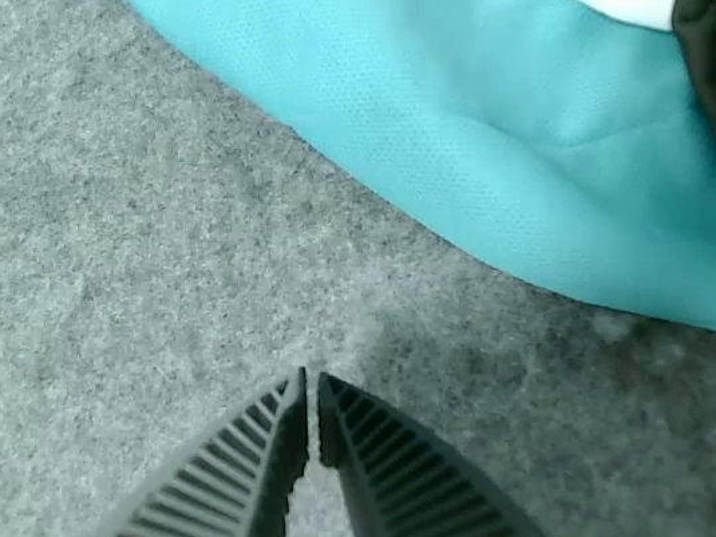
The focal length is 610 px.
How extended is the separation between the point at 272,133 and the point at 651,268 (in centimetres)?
10.1

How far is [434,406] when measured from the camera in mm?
150

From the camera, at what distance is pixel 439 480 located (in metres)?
0.10

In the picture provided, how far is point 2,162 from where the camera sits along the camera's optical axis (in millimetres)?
182

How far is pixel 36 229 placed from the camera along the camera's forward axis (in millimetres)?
177

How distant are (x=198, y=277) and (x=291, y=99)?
5.4cm

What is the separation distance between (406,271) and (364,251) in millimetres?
12

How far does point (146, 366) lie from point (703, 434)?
13.9cm

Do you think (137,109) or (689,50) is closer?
(689,50)

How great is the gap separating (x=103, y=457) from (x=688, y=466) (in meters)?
0.15

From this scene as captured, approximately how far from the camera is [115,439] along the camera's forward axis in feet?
0.54

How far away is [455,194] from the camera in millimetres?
146

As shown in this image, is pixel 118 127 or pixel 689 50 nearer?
pixel 689 50

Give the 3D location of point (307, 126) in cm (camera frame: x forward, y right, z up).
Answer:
(15.9, -1.3, 3.7)

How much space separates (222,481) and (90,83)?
5.33 inches

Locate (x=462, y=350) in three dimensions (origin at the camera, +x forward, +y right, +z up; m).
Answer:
(0.151, 0.026, -0.020)

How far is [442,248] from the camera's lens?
155 mm

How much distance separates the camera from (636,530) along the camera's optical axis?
5.46 inches

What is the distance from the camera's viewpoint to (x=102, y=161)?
0.577 ft

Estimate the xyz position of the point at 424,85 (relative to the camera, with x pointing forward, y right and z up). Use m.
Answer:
(0.147, 0.016, 0.044)
